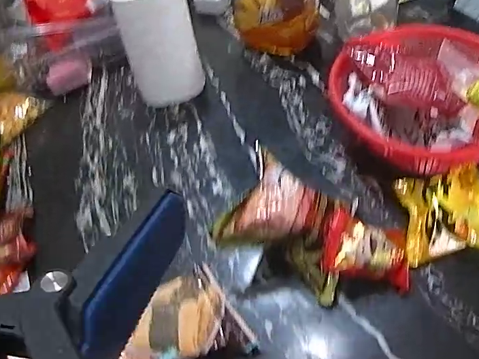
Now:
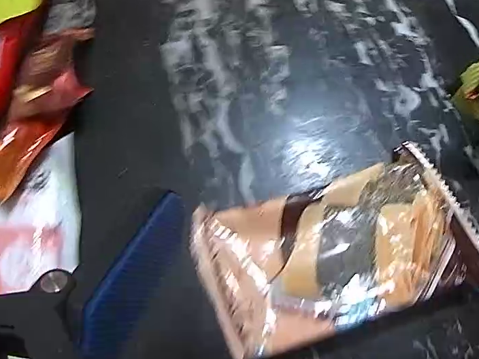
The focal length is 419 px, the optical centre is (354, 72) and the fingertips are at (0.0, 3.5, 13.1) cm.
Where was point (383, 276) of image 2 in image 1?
[181, 340]
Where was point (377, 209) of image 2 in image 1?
[179, 304]
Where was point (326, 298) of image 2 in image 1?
[154, 351]
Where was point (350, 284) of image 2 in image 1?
[166, 344]
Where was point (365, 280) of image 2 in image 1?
[173, 342]
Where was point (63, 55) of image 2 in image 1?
[17, 224]
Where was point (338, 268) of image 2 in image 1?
[159, 335]
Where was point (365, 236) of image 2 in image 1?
[173, 318]
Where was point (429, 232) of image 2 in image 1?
[206, 316]
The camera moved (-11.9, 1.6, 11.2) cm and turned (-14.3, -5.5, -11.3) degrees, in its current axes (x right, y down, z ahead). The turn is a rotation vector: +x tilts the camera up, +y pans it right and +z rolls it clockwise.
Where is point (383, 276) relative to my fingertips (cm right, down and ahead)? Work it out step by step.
In image 1: (181, 340)
Lens distortion: too large to triangulate
Depth ≈ 13.1 cm
Right of the camera ≈ 1.0 cm
Down from the camera ≈ 7.0 cm
From the fingertips = (right, down, depth) - fingertips = (1.0, 7.0, 13.1) - (0.0, 3.5, 13.1) = (1.0, 3.5, 0.0) cm
Would the fingertips close on that exact spot? no
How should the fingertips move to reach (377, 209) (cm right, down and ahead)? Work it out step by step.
In image 1: (179, 304)
Lens distortion: too large to triangulate
Depth ≈ 14.7 cm
Right of the camera ≈ 0.8 cm
Down from the camera ≈ 5.0 cm
From the fingertips = (right, down, depth) - fingertips = (0.8, 5.0, 14.7) - (0.0, 3.5, 13.1) = (0.8, 1.5, 1.6) cm
Would the fingertips close on that exact spot? no
